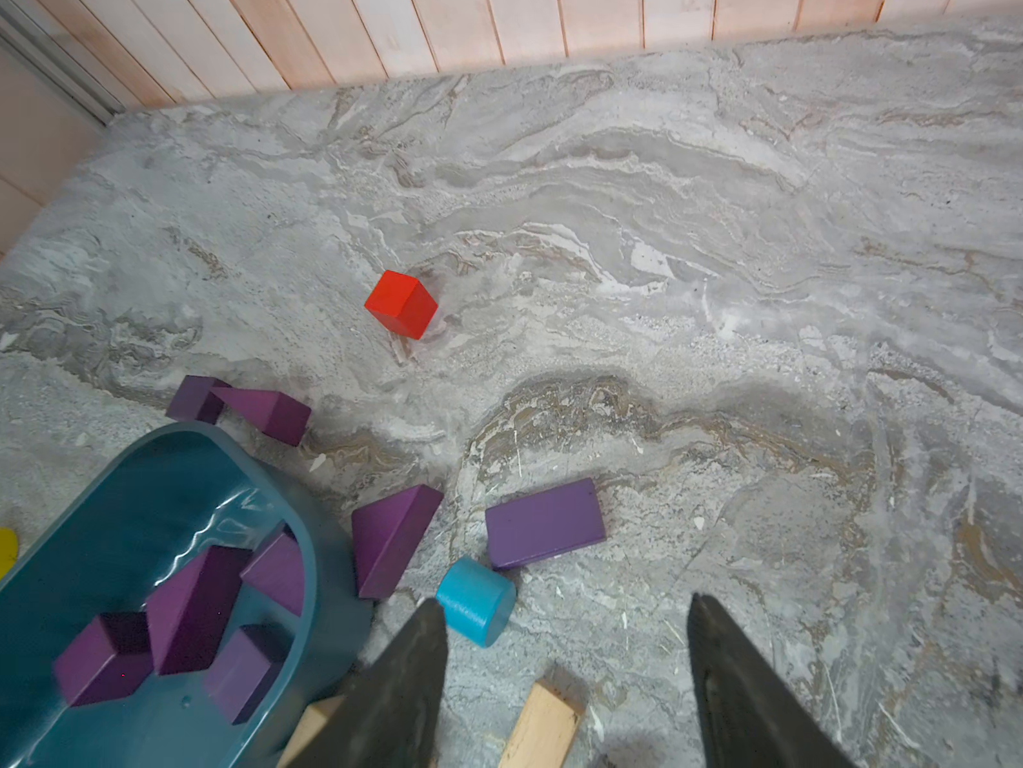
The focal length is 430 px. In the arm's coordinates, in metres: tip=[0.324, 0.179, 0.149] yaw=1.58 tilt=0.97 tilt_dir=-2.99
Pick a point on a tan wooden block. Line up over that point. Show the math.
Tan wooden block: at (543, 734)
Where the gripper would land: (632, 621)
Error right in the image ≈ -0.040 m
Error up in the image ≈ -0.041 m
Image right, in the arm's axes = (cos(yaw), sin(yaw)) = (cos(1.58), sin(1.58)) = (-0.009, 1.000)
Image up, in the arm's axes = (-sin(yaw), cos(yaw)) = (-1.000, -0.009)
Move = error right × image right + error up × image up = -0.040 × (-0.009, 1.000) + (-0.041) × (-1.000, -0.009) = (0.041, -0.040) m
Goal = tip + move = (0.324, 0.179) + (0.041, -0.040) = (0.365, 0.139) m
Distance to move = √(0.041² + (-0.040)²) = 0.057 m
Lined up before the move (within 0.02 m)? 0.057 ≥ 0.02, so no
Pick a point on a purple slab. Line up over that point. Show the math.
Purple slab: at (547, 524)
Where the gripper would land: (632, 621)
Error right in the image ≈ -0.041 m
Error up in the image ≈ 0.041 m
Image right, in the arm's axes = (cos(yaw), sin(yaw)) = (cos(1.58), sin(1.58)) = (-0.009, 1.000)
Image up, in the arm's axes = (-sin(yaw), cos(yaw)) = (-1.000, -0.009)
Move = error right × image right + error up × image up = -0.041 × (-0.009, 1.000) + 0.041 × (-1.000, -0.009) = (-0.041, -0.041) m
Goal = tip + move = (0.324, 0.179) + (-0.041, -0.041) = (0.283, 0.138) m
Distance to move = √((-0.041)² + (-0.041)²) = 0.058 m
Lined up before the move (within 0.02 m)? 0.058 ≥ 0.02, so no
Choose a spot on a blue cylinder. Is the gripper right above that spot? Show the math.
Blue cylinder: at (474, 591)
Where the gripper would land: (632, 621)
Error right in the image ≈ -0.072 m
Error up in the image ≈ 0.012 m
Image right, in the arm's axes = (cos(yaw), sin(yaw)) = (cos(1.58), sin(1.58)) = (-0.009, 1.000)
Image up, in the arm's axes = (-sin(yaw), cos(yaw)) = (-1.000, -0.009)
Move = error right × image right + error up × image up = -0.072 × (-0.009, 1.000) + 0.012 × (-1.000, -0.009) = (-0.011, -0.072) m
Goal = tip + move = (0.324, 0.179) + (-0.011, -0.072) = (0.313, 0.107) m
Distance to move = √((-0.011)² + (-0.072)²) = 0.073 m
Lined up (within 0.02 m)? 0.073 ≥ 0.02, so no
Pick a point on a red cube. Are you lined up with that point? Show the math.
Red cube: at (401, 303)
Where the gripper would land: (632, 621)
Error right in the image ≈ -0.139 m
Error up in the image ≈ 0.173 m
Image right, in the arm's axes = (cos(yaw), sin(yaw)) = (cos(1.58), sin(1.58)) = (-0.009, 1.000)
Image up, in the arm's axes = (-sin(yaw), cos(yaw)) = (-1.000, -0.009)
Move = error right × image right + error up × image up = -0.139 × (-0.009, 1.000) + 0.173 × (-1.000, -0.009) = (-0.172, -0.141) m
Goal = tip + move = (0.324, 0.179) + (-0.172, -0.141) = (0.152, 0.038) m
Distance to move = √((-0.172)² + (-0.141)²) = 0.222 m
Lined up (within 0.02 m)? 0.222 ≥ 0.02, so no
